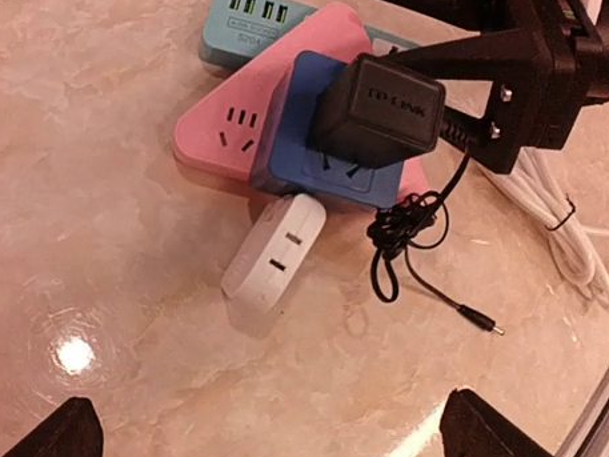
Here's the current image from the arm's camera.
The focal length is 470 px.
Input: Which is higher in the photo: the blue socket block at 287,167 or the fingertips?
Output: The blue socket block at 287,167
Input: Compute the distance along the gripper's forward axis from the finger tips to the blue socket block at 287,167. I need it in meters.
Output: 0.114
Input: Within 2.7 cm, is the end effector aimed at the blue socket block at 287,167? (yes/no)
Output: Yes
